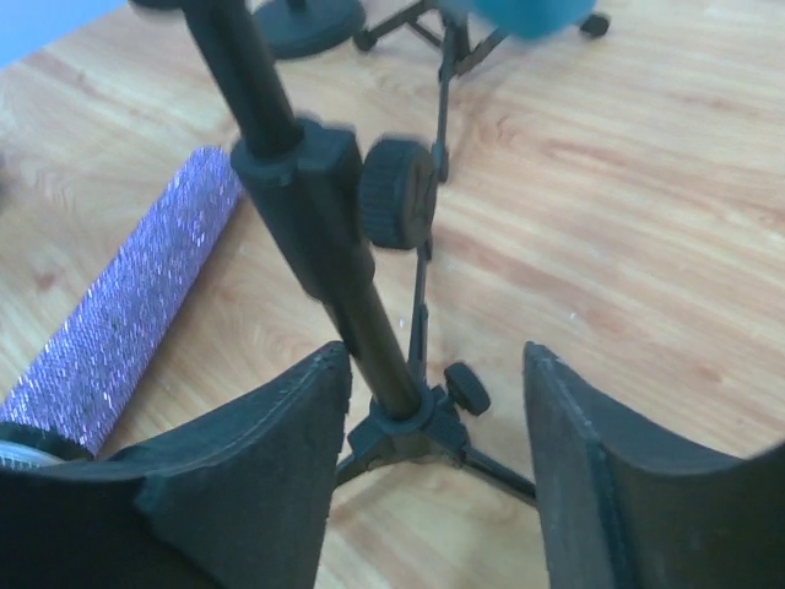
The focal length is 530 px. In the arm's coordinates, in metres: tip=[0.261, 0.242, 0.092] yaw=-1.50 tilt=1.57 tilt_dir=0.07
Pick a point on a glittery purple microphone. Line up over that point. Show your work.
Glittery purple microphone: pixel (54, 417)
Spot straight below the gripper: (434, 355)
Gap right in the picture: about -0.165 m
Gap up in the picture: about 0.014 m, after correcting for the viewing angle (in raw pixels, the point is below the landing spot)
Picture right, in the arm's axes = (cos(yaw), sin(yaw)) = (cos(-1.50), sin(-1.50)) = (0.071, -0.997)
Picture up, in the arm's axes = (-sin(yaw), cos(yaw)) = (0.997, 0.071)
Move = gap right * picture right + gap up * picture up = -0.165 * (0.071, -0.997) + 0.014 * (0.997, 0.071) = (0.002, 0.165) m
Goal = tip + move = (0.261, 0.242) + (0.002, 0.165) = (0.263, 0.407) m
Distance to move = sqrt(0.002^2 + 0.165^2) = 0.165 m
Lined up already (within 0.02 m)? 0.165 >= 0.02, so no
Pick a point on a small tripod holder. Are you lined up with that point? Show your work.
Small tripod holder: pixel (336, 199)
Spot straight below the gripper: (434, 355)
Gap right in the picture: about -0.011 m
Gap up in the picture: about 0.005 m
Picture right, in the arm's axes = (cos(yaw), sin(yaw)) = (cos(-1.50), sin(-1.50)) = (0.071, -0.997)
Picture up, in the arm's axes = (-sin(yaw), cos(yaw)) = (0.997, 0.071)
Move = gap right * picture right + gap up * picture up = -0.011 * (0.071, -0.997) + 0.005 * (0.997, 0.071) = (0.004, 0.011) m
Goal = tip + move = (0.261, 0.242) + (0.004, 0.011) = (0.265, 0.253) m
Distance to move = sqrt(0.004^2 + 0.011^2) = 0.012 m
Lined up (within 0.02 m)? 0.012 < 0.02, so yes
